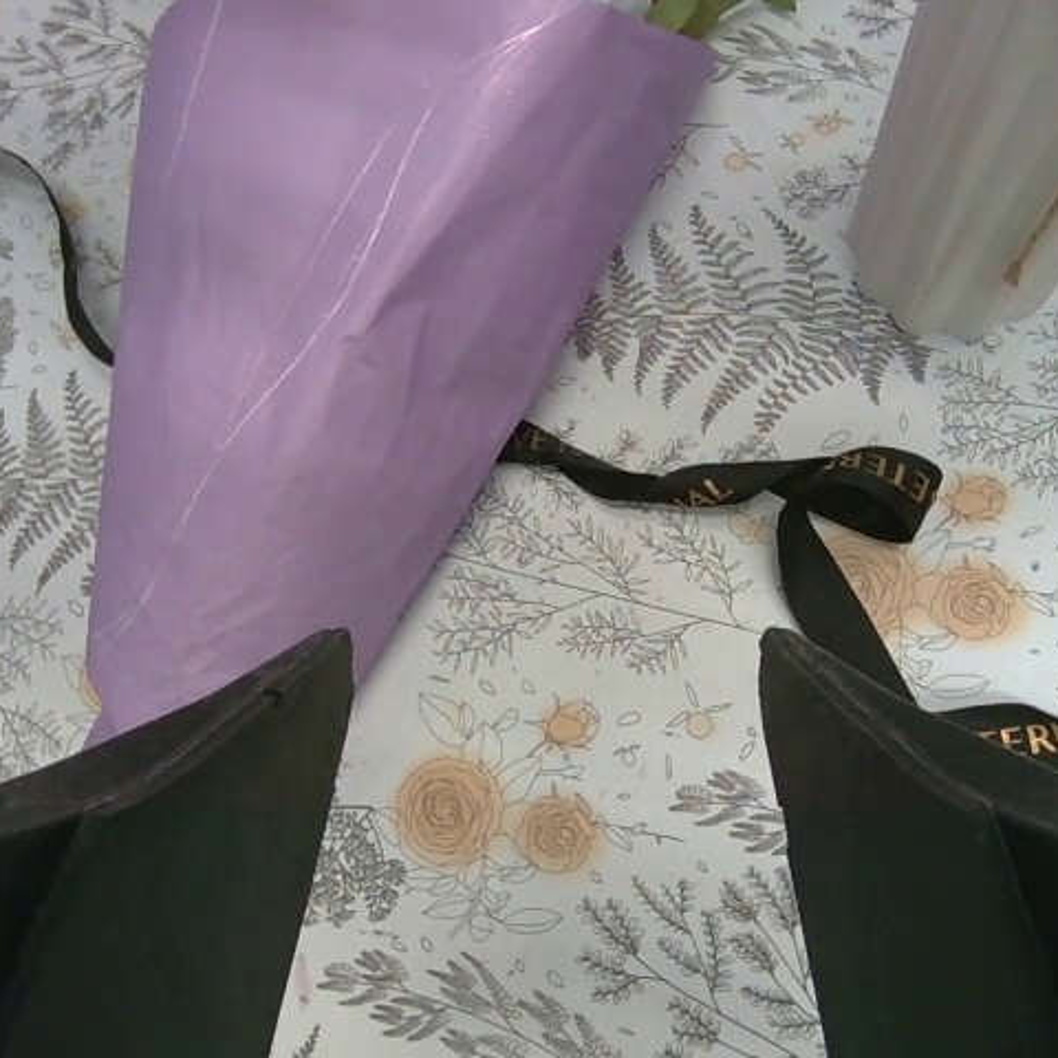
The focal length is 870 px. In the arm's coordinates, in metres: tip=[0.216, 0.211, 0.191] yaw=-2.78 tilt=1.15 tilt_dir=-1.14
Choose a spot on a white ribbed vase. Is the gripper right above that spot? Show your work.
White ribbed vase: at (1032, 109)
Where the gripper would land: (632, 719)
Gap right in the picture ≈ 0.115 m
Gap up in the picture ≈ 0.145 m
Picture right, in the arm's axes = (cos(yaw), sin(yaw)) = (cos(-2.78), sin(-2.78)) = (-0.935, -0.354)
Picture up, in the arm's axes = (-sin(yaw), cos(yaw)) = (0.354, -0.935)
Move = gap right × picture right + gap up × picture up = 0.115 × (-0.935, -0.354) + 0.145 × (0.354, -0.935) = (-0.056, -0.176) m
Goal = tip + move = (0.216, 0.211) + (-0.056, -0.176) = (0.160, 0.035) m
Distance to move = √((-0.056)² + (-0.176)²) = 0.185 m
Lined up (within 0.02 m)? 0.185 ≥ 0.02, so no
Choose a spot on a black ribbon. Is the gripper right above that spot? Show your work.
Black ribbon: at (871, 490)
Where the gripper would land: (632, 719)
Gap right in the picture ≈ 0.085 m
Gap up in the picture ≈ 0.074 m
Picture right, in the arm's axes = (cos(yaw), sin(yaw)) = (cos(-2.78), sin(-2.78)) = (-0.935, -0.354)
Picture up, in the arm's axes = (-sin(yaw), cos(yaw)) = (0.354, -0.935)
Move = gap right × picture right + gap up × picture up = 0.085 × (-0.935, -0.354) + 0.074 × (0.354, -0.935) = (-0.053, -0.099) m
Goal = tip + move = (0.216, 0.211) + (-0.053, -0.099) = (0.163, 0.112) m
Distance to move = √((-0.053)² + (-0.099)²) = 0.112 m
Lined up (within 0.02 m)? 0.112 ≥ 0.02, so no
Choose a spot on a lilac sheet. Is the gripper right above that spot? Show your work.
Lilac sheet: at (386, 188)
Where the gripper would land: (632, 719)
Gap right in the picture ≈ -0.062 m
Gap up in the picture ≈ 0.147 m
Picture right, in the arm's axes = (cos(yaw), sin(yaw)) = (cos(-2.78), sin(-2.78)) = (-0.935, -0.354)
Picture up, in the arm's axes = (-sin(yaw), cos(yaw)) = (0.354, -0.935)
Move = gap right × picture right + gap up × picture up = -0.062 × (-0.935, -0.354) + 0.147 × (0.354, -0.935) = (0.110, -0.115) m
Goal = tip + move = (0.216, 0.211) + (0.110, -0.115) = (0.326, 0.096) m
Distance to move = √(0.110² + (-0.115)²) = 0.159 m
Lined up (within 0.02 m)? 0.159 ≥ 0.02, so no
